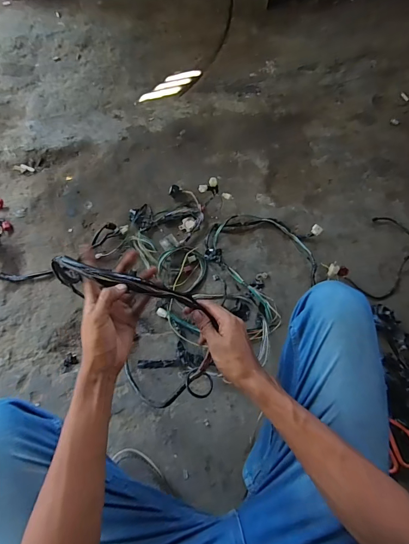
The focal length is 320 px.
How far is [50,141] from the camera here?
3.403ft

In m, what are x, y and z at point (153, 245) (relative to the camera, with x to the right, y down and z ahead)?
(-0.147, -0.082, 0.915)

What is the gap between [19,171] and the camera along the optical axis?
39.95 inches

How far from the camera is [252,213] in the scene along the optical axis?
94.8 cm

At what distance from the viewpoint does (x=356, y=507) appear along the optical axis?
397mm

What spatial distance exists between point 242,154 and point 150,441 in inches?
33.98

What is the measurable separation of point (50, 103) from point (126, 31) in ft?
1.571

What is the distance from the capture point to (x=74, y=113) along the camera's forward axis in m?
1.079

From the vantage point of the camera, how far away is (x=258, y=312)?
0.830 metres

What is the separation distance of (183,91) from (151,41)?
317 millimetres

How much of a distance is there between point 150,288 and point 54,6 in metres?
1.537

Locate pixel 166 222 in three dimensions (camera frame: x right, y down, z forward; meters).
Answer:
(-0.113, -0.152, 0.932)

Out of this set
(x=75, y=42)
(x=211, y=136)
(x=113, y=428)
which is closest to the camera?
(x=113, y=428)

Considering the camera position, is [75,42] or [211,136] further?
[75,42]

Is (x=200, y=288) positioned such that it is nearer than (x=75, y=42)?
Yes

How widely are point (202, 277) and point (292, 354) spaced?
0.406 m

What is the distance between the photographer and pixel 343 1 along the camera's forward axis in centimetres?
130.4

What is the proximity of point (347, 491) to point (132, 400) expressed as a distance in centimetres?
49.4

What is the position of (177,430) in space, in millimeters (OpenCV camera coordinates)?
(-61, 351, 743)

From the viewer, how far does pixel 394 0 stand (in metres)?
1.258

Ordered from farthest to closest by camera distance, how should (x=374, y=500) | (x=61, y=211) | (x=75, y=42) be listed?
(x=75, y=42), (x=61, y=211), (x=374, y=500)

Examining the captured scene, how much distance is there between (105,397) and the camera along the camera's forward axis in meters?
0.441

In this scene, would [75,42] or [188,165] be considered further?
[75,42]
